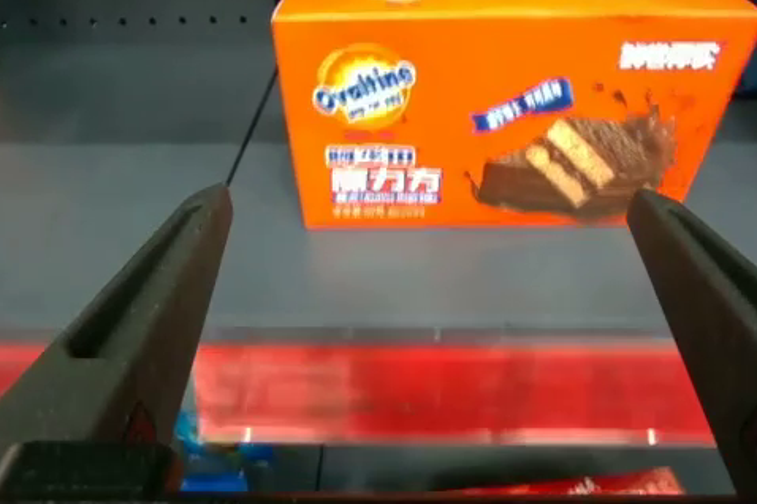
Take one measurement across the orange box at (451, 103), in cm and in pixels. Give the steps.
Actual size ≈ 18.4 cm
Edges: (285, 106), (727, 100)
Size in the image = √((727 - 285)² + (106 - 100)²) = 442 px
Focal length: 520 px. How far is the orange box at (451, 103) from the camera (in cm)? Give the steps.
Depth = focal length × actual size / size in the image = 520 × 18.4 / 442 = 21.6 cm
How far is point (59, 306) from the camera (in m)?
0.23
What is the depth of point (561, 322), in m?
0.21
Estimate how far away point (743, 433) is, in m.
0.08
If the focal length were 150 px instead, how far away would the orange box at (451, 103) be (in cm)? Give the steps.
Depth = focal length × actual size / size in the image = 150 × 18.4 / 442 = 6.2 cm
